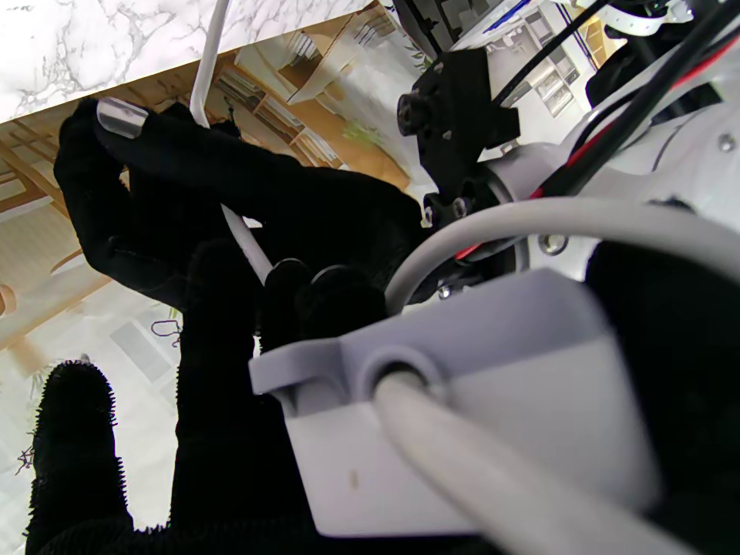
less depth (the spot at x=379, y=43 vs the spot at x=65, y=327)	spot at x=65, y=327
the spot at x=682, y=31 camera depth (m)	0.780
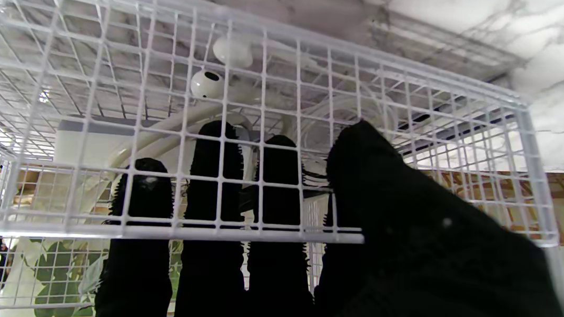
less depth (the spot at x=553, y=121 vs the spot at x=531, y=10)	spot at x=531, y=10
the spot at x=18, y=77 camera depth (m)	0.180
